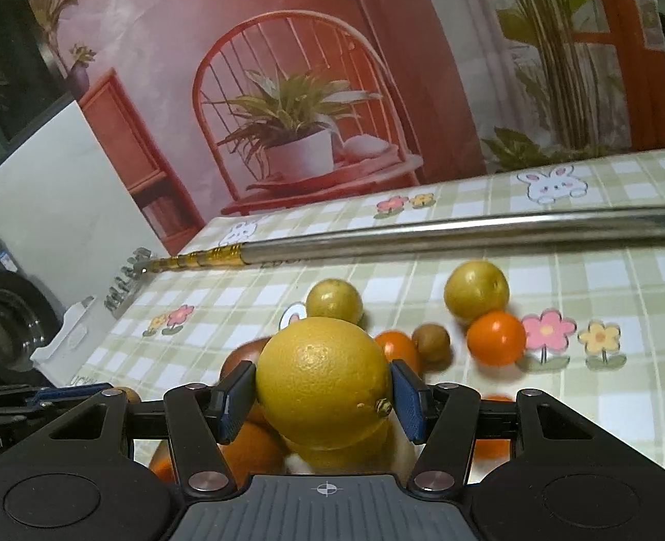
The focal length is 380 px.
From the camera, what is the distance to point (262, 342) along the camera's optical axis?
0.265 m

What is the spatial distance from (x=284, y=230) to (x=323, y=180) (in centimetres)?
26.9

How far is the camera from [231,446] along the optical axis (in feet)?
0.665

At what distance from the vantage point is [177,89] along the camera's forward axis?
74.6 cm

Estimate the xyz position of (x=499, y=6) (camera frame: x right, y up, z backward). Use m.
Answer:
(0.275, 0.433, -0.479)

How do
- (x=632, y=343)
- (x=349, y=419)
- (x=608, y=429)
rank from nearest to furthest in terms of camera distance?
1. (x=349, y=419)
2. (x=608, y=429)
3. (x=632, y=343)

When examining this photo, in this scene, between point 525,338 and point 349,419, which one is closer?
point 349,419

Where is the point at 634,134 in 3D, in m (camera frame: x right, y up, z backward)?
(0.561, 0.254, -0.517)

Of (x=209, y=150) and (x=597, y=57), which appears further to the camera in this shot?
(x=209, y=150)

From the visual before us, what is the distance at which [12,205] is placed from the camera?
3.899ft

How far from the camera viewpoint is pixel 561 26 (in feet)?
1.510

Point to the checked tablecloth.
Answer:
[649, 382]

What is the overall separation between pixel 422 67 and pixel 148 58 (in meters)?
0.597

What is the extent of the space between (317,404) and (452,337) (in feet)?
0.625

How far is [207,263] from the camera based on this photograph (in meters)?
0.568

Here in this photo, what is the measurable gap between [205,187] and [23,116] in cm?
122.2

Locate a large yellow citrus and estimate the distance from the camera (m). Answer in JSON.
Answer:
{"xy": [323, 382], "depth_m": 0.121}

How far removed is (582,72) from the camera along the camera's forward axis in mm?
497

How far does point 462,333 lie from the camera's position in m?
0.283
